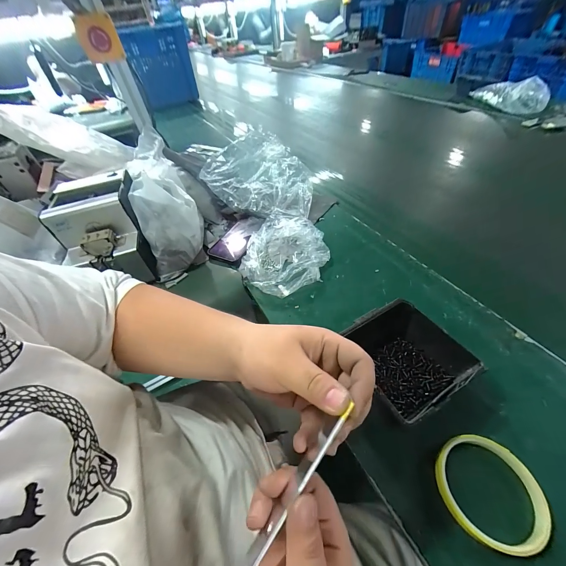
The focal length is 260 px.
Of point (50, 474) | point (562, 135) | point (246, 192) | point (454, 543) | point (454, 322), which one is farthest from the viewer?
point (562, 135)

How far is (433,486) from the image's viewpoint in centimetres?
26.5

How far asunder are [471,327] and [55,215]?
0.668 metres

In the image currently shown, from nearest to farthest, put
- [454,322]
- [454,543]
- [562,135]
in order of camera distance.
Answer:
[454,543] < [454,322] < [562,135]

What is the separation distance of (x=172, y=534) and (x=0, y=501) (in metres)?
0.128

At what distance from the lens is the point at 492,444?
0.890ft

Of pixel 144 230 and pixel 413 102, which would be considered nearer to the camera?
pixel 144 230

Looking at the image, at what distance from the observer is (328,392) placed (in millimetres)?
173

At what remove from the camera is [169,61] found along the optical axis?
4.891ft

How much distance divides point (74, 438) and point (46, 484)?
31 millimetres

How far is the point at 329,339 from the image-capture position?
0.705ft

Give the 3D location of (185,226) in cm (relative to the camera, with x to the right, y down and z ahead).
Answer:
(-18.5, -10.6, 50.0)

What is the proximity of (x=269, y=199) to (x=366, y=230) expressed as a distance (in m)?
0.239

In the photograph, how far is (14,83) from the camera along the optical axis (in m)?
1.623

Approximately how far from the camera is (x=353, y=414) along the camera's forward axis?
0.176 m

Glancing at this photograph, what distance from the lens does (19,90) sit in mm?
1650

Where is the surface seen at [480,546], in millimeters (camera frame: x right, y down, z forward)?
(176, 235, 234)

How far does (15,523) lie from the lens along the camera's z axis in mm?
142

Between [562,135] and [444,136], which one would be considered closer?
[562,135]

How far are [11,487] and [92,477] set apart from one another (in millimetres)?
61

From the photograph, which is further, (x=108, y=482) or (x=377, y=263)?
(x=377, y=263)

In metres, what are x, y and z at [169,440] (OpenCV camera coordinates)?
(-0.118, 0.164, 0.274)

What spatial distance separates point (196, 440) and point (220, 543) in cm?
9.6
